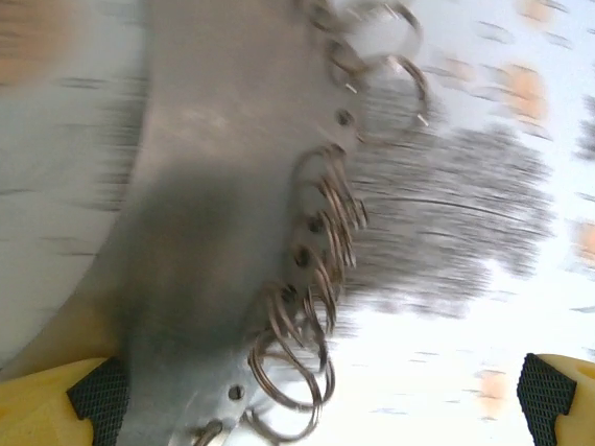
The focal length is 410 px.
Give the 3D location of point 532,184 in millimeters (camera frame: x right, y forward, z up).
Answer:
(75, 126, 12)

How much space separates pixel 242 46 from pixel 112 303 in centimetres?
7.0

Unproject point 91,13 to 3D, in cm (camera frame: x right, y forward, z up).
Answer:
(-4.6, 9.3, 4.7)

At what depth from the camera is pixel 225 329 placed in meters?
0.104

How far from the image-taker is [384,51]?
111 mm

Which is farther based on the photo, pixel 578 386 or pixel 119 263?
pixel 119 263

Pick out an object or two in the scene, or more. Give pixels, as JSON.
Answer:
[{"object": "keyring", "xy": [227, 132]}]

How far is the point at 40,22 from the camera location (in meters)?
0.090

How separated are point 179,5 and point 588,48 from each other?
0.420ft

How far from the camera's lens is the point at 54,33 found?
91 mm

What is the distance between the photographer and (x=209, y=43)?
0.099 meters

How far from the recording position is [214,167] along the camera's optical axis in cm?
10.1

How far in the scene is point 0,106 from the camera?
0.293 ft

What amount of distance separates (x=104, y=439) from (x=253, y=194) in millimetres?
64

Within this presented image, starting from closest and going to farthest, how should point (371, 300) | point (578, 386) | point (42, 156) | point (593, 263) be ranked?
point (578, 386)
point (42, 156)
point (371, 300)
point (593, 263)

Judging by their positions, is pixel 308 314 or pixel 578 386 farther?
pixel 308 314

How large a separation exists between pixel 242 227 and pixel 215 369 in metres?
0.037

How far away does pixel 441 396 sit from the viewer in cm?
12.2
